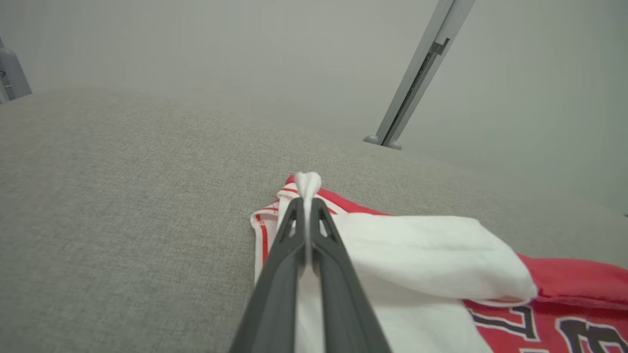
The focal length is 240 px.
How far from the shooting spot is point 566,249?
25.1 cm

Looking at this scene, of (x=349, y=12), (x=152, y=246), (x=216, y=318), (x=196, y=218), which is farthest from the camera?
(x=349, y=12)

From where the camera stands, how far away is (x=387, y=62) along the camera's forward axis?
0.562 meters

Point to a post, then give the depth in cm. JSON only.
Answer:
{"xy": [417, 78], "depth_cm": 59.4}

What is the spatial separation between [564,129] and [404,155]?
65.3 centimetres

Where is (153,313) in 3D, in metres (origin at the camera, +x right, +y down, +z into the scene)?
(-0.081, 0.063, 0.116)

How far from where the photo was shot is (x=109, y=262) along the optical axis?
0.420ft

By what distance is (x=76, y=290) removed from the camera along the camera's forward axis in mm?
114

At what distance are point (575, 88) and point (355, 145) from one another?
0.675 m

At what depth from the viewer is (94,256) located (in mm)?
129

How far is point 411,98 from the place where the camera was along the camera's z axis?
2.032 ft

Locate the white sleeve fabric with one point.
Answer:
(308, 182)

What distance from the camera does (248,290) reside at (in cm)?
13.6

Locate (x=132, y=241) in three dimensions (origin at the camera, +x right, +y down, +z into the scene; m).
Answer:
(-0.110, 0.033, 0.140)

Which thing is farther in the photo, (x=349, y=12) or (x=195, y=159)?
(x=349, y=12)

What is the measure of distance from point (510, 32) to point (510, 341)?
2.106 ft

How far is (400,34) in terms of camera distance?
1.723 ft

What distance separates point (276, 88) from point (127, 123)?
424 millimetres

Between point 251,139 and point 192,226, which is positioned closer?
point 192,226
